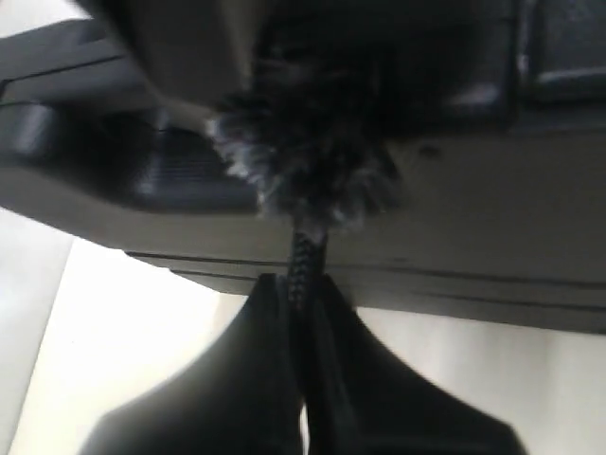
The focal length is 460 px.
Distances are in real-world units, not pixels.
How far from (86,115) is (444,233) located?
0.377ft

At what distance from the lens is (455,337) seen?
278 mm

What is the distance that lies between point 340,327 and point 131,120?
0.341ft

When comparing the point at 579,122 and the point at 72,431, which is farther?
the point at 72,431

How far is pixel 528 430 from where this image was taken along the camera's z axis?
9.72 inches

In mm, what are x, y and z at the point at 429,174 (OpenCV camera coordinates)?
(30, -7, 111)

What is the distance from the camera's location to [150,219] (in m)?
0.174

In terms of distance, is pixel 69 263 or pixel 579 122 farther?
pixel 69 263

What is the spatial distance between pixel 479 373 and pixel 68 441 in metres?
0.356

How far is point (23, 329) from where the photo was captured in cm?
43.3

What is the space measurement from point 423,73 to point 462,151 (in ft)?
0.064

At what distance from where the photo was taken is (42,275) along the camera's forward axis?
447mm

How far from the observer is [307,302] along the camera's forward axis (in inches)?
4.39

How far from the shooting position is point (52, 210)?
18.0 cm

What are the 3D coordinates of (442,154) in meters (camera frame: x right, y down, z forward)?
(0.030, -0.011, 0.100)

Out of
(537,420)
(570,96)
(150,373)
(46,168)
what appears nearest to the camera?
(570,96)

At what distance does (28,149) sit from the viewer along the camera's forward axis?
133mm
